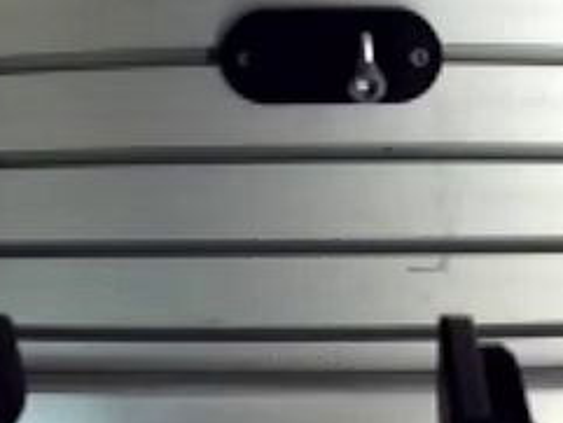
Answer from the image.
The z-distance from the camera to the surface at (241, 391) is 48.3cm.
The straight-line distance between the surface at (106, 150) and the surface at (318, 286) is 13.1cm.
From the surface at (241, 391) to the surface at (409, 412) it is 9.3cm.
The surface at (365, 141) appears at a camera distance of 44.1cm.
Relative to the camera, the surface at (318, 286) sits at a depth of 46.8cm.
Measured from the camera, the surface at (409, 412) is 48.0cm away.
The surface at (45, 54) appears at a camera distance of 44.2cm.
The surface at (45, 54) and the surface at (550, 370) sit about 31.9cm from each other.
